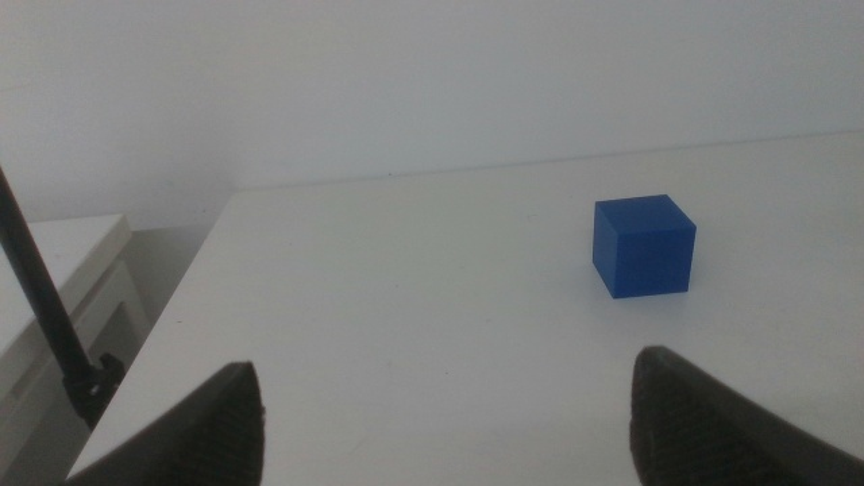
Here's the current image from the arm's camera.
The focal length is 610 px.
Which side of the image centre is crowded by the blue cube at (643, 228), left or right?
Right.
If the blue cube at (643, 228) is the target, is a leftward correction in the camera view the wrong move?
Yes.
